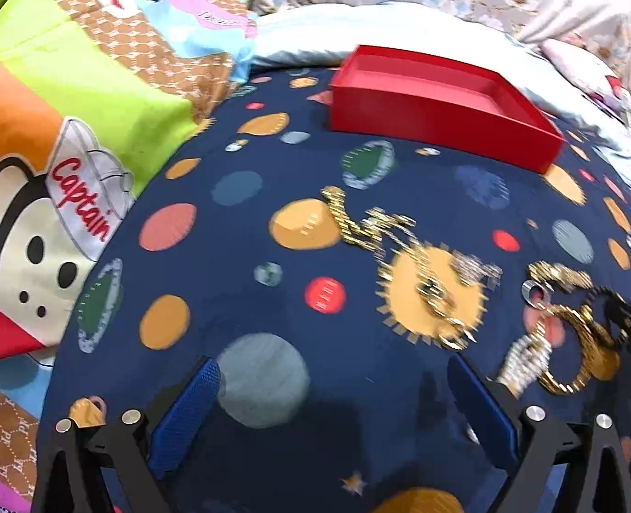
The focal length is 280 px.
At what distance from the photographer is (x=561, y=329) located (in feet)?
0.422

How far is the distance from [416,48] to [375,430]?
1.868 ft

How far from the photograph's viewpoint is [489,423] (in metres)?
0.066

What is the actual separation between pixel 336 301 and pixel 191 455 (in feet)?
0.372

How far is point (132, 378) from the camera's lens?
126 millimetres

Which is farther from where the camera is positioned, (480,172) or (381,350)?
(480,172)

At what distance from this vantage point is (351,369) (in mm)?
129

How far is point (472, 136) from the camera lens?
22.0cm

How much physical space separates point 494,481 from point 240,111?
0.412m

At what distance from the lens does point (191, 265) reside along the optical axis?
0.559 ft

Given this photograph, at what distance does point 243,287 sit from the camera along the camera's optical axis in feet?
0.522

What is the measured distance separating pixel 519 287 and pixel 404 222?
0.092 m

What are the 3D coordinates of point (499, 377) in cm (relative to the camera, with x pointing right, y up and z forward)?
(9.7, -6.3, 11.6)

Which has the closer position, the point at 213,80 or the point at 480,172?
the point at 480,172

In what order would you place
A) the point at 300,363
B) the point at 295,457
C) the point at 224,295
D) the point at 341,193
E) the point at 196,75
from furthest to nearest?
the point at 196,75 → the point at 341,193 → the point at 224,295 → the point at 300,363 → the point at 295,457

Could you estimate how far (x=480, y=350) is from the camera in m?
0.129

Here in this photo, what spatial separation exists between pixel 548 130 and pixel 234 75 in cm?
44.5

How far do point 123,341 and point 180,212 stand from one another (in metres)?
0.106

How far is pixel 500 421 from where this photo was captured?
0.060 m

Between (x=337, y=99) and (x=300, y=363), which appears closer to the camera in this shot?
(x=300, y=363)

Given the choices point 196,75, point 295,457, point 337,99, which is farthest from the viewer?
point 196,75

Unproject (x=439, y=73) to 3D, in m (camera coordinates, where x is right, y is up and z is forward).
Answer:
(0.194, 0.299, 0.355)

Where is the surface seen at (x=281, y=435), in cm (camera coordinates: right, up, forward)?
(-1.7, -8.2, 11.1)
